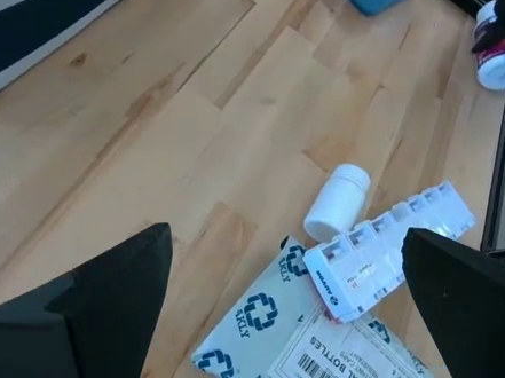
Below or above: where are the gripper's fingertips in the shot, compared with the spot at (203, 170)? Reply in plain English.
In the shot, the gripper's fingertips are below the spot at (203, 170).
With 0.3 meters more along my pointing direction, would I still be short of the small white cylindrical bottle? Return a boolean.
false
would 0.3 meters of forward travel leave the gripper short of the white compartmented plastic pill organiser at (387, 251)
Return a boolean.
false
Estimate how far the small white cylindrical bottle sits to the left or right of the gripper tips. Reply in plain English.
Should be 0.062 meters right.
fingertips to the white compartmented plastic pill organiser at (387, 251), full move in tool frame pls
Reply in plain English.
You'd move 0.098 meters right, 0.106 meters down and 0.167 meters forward.
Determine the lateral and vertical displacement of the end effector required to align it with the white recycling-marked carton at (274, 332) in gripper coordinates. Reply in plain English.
The in-plane displacement from the gripper axis to the white recycling-marked carton at (274, 332) amounts to 0.003 meters right and 0.137 meters down.
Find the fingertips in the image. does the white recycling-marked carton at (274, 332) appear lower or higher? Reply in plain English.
The white recycling-marked carton at (274, 332) is lower in the image.
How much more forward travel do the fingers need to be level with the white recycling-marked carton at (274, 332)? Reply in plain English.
The white recycling-marked carton: 0.110 meters.
